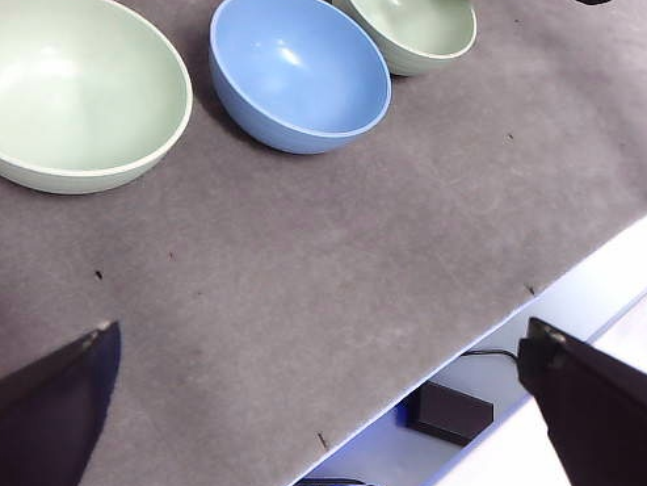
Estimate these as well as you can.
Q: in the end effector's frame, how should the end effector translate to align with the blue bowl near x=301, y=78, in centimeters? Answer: 1.8 cm left and 1.2 cm up.
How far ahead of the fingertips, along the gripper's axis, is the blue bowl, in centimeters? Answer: 37.0 cm.
